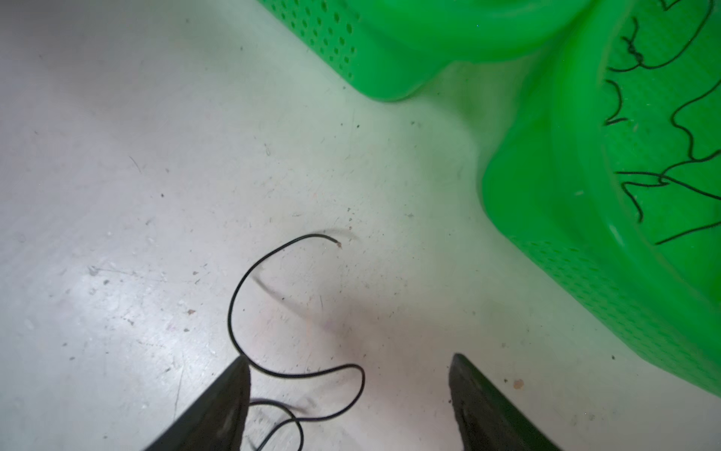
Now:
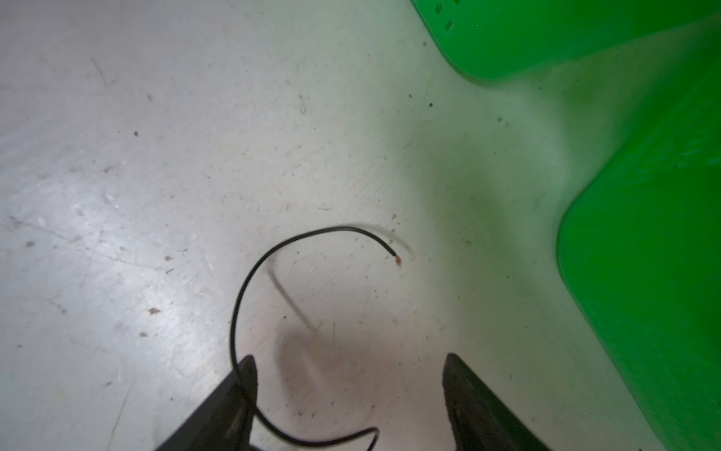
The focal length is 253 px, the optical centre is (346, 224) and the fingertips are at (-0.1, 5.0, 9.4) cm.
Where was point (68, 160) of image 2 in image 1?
[123, 222]
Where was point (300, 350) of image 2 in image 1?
[299, 322]
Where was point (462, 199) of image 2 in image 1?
[398, 185]
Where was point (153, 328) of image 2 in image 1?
[192, 324]
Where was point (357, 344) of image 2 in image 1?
[341, 308]
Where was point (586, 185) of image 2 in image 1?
[495, 151]
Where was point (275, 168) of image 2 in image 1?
[257, 195]
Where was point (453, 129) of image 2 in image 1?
[379, 138]
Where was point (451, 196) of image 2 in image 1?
[389, 185]
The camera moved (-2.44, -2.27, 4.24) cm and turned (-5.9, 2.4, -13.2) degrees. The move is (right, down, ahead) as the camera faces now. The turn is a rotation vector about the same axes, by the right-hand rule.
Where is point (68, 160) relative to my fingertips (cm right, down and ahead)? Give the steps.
Same point in image 1: (123, 222)
Lens distortion: small
Without the rotation = (123, 222) rotated by (5.9, -2.4, 13.2) degrees = (109, 140)
Shift in x = 109 - 68 = 41 px
Pixels from centre = 109 - 346 = -237 px
Depth = (focal length · move right - pixels from centre · move ahead) / shift = (253 · (-2.44) - (-237) · 4.24) / 41 = (-617.32 - (-1004.88)) / 41 = 387.56 / 41 = 9.5 cm
Right of the camera ≈ -10.5 cm
Down from the camera ≈ -2.2 cm
Offset = (right, down, depth) - fingertips = (-10.5, -2.2, 9.5) - (-0.1, 5.0, 9.4) = (-10.4, -7.2, 0.1) cm
If I closed now, would that point be between the fingertips? no
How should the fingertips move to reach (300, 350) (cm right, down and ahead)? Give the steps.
Same point in image 1: (299, 322)
Lens distortion: small
Without the rotation = (299, 322) rotated by (5.9, -2.4, 13.2) degrees = (272, 280)
Shift in y = 280 - 350 = -70 px
Pixels from centre = 280 - 224 = 56 px
Depth = (focal length · move down - pixels from centre · move ahead) / shift = (253 · (-2.27) - 56 · 4.24) / (-70) = (-574.31 - 237.44) / (-70) = -811.75 / (-70) = 11.6 cm
Right of the camera ≈ -2.1 cm
Down from the camera ≈ 5.4 cm
Offset = (right, down, depth) - fingertips = (-2.1, 5.4, 11.6) - (-0.1, 5.0, 9.4) = (-2.0, 0.4, 2.2) cm
If I closed now, would that point be between the fingertips? no
